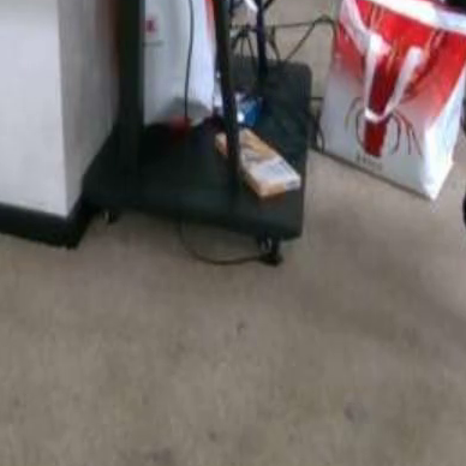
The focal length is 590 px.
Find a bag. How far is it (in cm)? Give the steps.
Pixel: (400, 60)
Edges: (329, 75), (462, 102)
Size in the image = sqrt((462 - 329)^2 + (102 - 75)^2) = 136 px
Physical size: about 28.0 cm
Depth = focal length * physical size / size in the image = 590 * 28.0 / 136 = 121.5 cm
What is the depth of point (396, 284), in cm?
106.3
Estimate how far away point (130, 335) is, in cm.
93.1
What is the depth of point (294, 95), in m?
1.44
